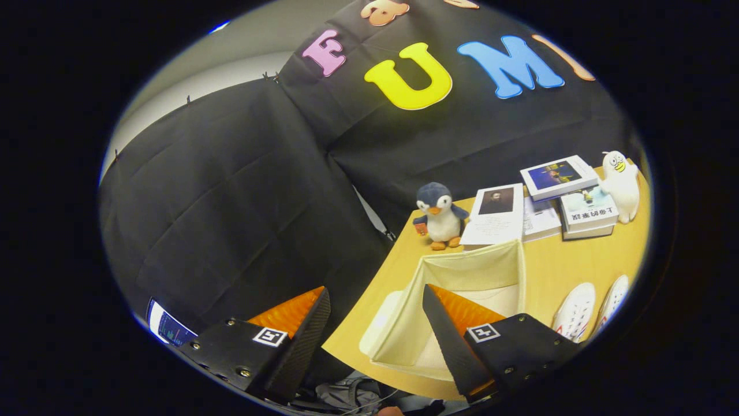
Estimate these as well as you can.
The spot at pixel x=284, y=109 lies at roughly 79.0cm from the camera.
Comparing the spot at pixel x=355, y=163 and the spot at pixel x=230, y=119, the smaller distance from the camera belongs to the spot at pixel x=230, y=119.
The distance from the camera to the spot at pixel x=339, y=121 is 86.2cm.
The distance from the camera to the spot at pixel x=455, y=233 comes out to 54.0cm.
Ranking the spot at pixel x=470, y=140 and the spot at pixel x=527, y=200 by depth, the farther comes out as the spot at pixel x=470, y=140.
